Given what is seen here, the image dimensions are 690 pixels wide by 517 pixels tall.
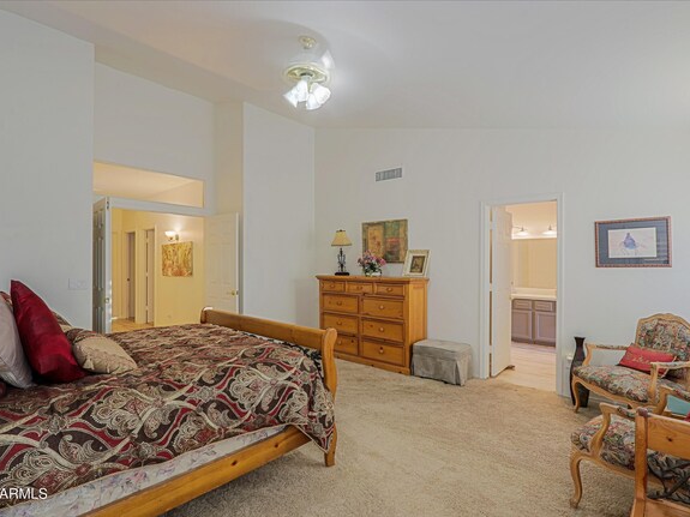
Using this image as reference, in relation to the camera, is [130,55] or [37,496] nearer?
[37,496]

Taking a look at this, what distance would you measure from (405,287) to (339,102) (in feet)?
7.61

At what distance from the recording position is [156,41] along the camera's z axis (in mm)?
3548

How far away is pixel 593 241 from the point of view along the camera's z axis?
3.64 meters

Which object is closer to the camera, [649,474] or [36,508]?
[36,508]

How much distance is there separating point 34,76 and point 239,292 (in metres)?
3.04

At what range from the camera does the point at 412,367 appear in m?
4.38

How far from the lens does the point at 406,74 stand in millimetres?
3294

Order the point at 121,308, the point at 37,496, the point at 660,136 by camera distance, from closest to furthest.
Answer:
the point at 37,496 → the point at 660,136 → the point at 121,308

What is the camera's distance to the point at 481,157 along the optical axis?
4341 mm

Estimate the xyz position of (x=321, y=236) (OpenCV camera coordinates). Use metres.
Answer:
(-0.38, -0.34, 5.91)

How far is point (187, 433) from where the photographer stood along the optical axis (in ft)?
5.65

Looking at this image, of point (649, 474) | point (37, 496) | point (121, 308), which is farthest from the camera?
point (121, 308)

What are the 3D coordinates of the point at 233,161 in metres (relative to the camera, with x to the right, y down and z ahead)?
(-1.54, -1.34, 5.13)

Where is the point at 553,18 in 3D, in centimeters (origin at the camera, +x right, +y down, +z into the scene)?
(121, -139, 215)

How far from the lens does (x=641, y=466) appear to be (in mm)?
1537

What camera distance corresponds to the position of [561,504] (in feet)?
6.72

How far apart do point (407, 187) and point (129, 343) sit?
3.67 metres

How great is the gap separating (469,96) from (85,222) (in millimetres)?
3977

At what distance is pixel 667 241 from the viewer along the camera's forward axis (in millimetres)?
3257

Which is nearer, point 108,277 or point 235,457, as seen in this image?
point 235,457

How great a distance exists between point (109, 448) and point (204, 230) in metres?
4.21

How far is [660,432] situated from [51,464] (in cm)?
234
